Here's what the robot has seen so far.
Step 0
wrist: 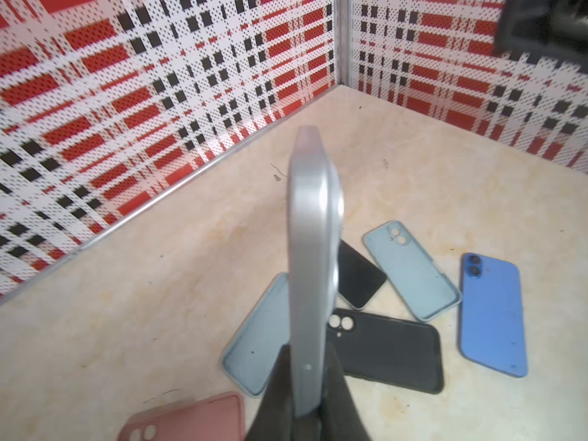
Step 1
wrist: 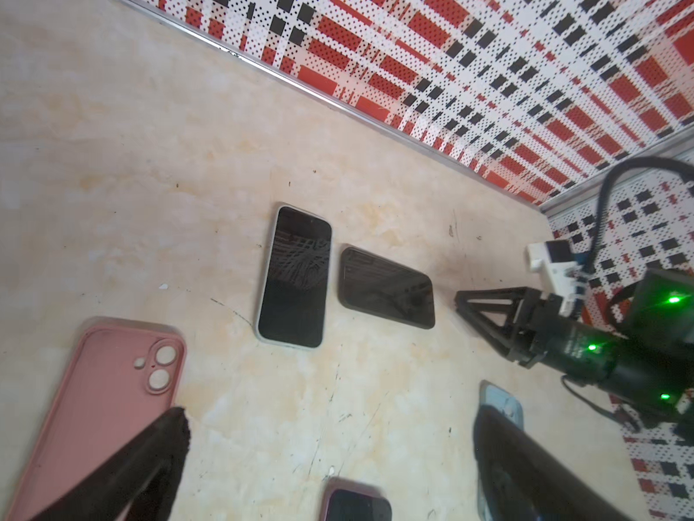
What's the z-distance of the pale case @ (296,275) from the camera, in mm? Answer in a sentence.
The estimated depth of the pale case @ (296,275) from the camera is 315 mm.

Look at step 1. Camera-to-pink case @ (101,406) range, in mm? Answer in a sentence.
The distance from the camera to the pink case @ (101,406) is 205 mm.

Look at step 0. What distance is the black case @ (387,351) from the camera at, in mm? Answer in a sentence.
Relative to the camera, the black case @ (387,351) sits at a depth of 314 mm.

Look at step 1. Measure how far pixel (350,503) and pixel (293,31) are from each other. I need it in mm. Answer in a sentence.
In the real scene, pixel (350,503) and pixel (293,31) are separated by 556 mm, point to point.

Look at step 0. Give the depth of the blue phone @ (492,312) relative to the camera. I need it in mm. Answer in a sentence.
The distance between the camera and the blue phone @ (492,312) comes out to 317 mm.

